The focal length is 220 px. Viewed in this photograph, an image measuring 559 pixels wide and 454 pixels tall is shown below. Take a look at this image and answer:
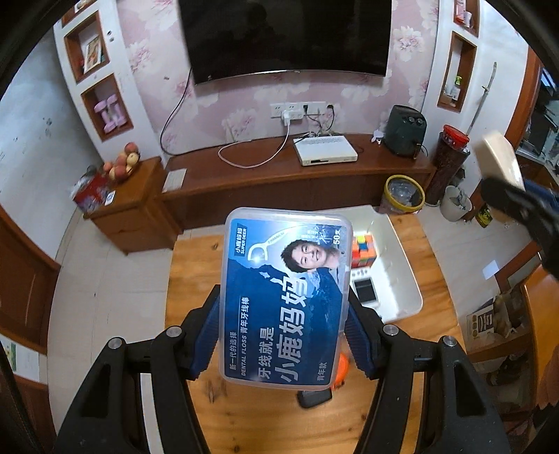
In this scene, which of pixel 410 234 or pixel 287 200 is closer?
pixel 410 234

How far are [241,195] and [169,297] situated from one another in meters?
0.805

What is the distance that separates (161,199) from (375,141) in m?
1.361

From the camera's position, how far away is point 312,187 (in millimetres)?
1152

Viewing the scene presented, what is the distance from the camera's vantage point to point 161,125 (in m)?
1.052

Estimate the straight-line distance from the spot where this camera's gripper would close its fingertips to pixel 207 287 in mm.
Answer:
343

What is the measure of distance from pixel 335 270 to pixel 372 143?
1.401 m

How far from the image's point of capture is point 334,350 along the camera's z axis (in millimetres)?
82

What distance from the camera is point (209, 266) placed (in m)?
0.457

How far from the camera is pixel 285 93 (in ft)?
3.373

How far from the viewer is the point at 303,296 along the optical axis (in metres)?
0.083

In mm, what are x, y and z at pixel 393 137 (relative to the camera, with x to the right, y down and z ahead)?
(688, -584, 1083)

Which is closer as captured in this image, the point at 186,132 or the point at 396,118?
the point at 396,118

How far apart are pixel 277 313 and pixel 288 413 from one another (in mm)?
345

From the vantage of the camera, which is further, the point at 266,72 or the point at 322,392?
the point at 266,72

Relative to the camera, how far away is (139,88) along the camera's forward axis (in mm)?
813

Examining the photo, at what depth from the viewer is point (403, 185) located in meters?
1.089

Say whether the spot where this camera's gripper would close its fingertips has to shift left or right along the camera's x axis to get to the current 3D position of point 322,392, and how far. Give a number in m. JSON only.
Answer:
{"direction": "right", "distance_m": 0.071}

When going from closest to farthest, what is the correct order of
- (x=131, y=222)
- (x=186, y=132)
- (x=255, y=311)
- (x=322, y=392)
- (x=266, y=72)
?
(x=255, y=311), (x=322, y=392), (x=266, y=72), (x=131, y=222), (x=186, y=132)

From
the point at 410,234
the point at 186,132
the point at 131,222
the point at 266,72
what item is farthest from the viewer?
the point at 186,132

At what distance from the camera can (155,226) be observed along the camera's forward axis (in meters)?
1.067

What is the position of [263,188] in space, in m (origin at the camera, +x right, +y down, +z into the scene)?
(-0.090, -0.236, 1.118)

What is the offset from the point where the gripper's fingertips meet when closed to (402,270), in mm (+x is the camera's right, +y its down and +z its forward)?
(235, 37, 232)

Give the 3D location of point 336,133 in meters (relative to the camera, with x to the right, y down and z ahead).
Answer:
(0.363, -0.646, 1.259)

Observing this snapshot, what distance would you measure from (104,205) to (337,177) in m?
1.290

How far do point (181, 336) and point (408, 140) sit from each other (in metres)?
1.370

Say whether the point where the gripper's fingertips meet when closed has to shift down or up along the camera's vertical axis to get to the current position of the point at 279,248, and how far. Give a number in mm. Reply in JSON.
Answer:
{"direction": "up", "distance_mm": 29}
